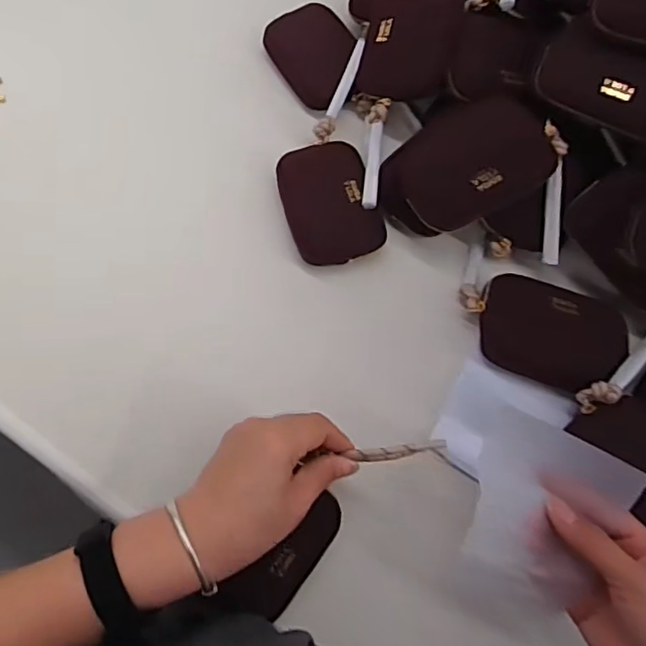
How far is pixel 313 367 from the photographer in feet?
1.721

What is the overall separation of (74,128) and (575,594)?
1.863ft

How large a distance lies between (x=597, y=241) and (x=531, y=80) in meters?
0.150

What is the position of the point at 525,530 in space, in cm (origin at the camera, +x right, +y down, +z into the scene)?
(12.7, 13.3, 43.2)

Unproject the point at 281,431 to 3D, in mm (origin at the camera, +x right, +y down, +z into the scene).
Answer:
(-30, 68, 375)

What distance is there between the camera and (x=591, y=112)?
0.482m

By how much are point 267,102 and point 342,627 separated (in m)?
0.454

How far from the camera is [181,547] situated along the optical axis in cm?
35.2

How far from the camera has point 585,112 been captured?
1.589 feet

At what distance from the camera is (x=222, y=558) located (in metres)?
0.352

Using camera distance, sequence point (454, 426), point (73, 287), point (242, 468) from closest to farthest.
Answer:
point (242, 468) → point (454, 426) → point (73, 287)

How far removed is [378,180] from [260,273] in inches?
5.60

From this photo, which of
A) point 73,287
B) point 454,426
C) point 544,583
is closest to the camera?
point 544,583

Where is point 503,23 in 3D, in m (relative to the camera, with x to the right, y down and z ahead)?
(0.160, -0.273, 0.509)

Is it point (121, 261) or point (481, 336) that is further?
point (121, 261)

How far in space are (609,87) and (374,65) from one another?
0.191 m

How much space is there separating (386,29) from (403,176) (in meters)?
0.142

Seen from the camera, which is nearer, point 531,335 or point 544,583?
point 544,583

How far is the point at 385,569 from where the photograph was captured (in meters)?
0.459

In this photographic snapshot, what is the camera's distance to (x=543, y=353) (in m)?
0.518

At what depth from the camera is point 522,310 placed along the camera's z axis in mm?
514

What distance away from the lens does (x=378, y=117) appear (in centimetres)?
53.0

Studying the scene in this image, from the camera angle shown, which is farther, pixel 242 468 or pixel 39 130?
pixel 39 130
